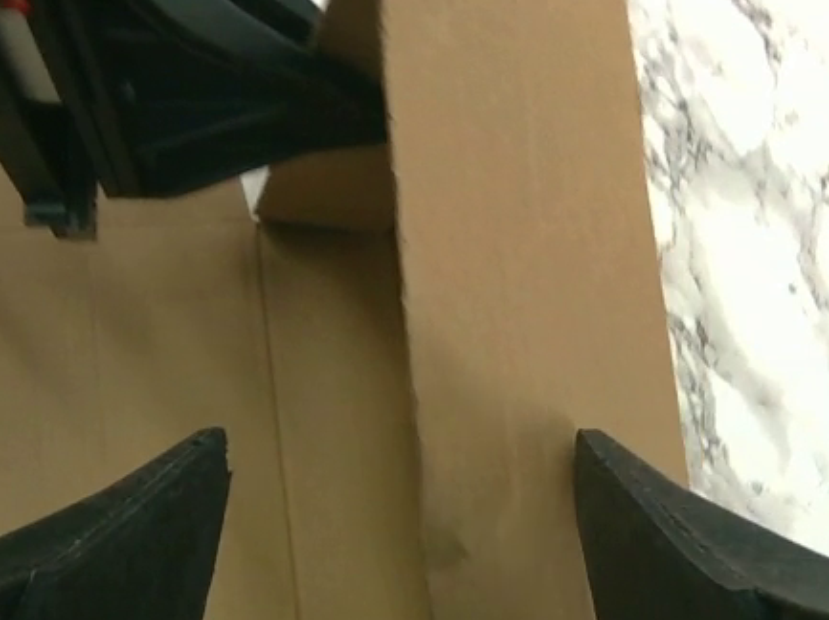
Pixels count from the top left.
1. How far off is the cardboard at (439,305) from the hand's fingertips? Tell me briefly.
I estimate 29 mm.
